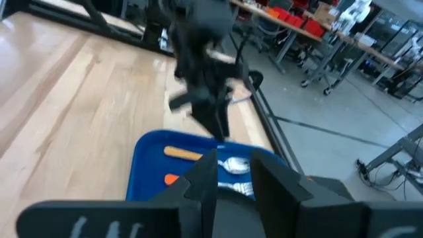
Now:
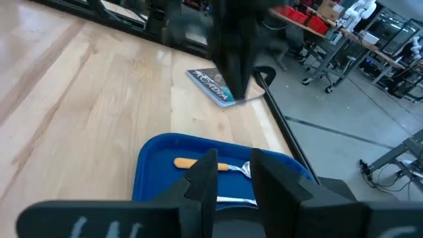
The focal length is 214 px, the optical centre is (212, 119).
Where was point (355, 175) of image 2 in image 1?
[352, 175]
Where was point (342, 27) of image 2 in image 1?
[337, 30]
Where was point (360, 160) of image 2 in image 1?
[357, 160]
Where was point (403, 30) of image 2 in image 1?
[401, 31]
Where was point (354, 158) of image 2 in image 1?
[351, 158]
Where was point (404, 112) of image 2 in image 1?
[405, 113]
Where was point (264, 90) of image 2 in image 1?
[250, 93]
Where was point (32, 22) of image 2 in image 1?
[45, 38]
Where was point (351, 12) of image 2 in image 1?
[346, 16]
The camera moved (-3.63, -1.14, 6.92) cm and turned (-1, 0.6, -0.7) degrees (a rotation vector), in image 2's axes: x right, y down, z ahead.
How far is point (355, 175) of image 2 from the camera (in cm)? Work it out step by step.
Same point in image 1: (352, 175)
Lens distortion: small
Corrected for the turn = (352, 175) rotated by (1, -0.6, 0.7) degrees = (348, 172)
Shift in x = 348 - 355 = -7 px, too small to triangulate
Depth by eye ≈ 218.5 cm
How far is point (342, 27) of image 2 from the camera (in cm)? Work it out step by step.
Same point in image 1: (337, 30)
Lens distortion: small
Corrected for the turn = (337, 30) rotated by (1, -0.6, 0.7) degrees = (336, 28)
Shift in x = 336 - 342 = -6 px, too small to triangulate
Depth by eye ≈ 309.0 cm
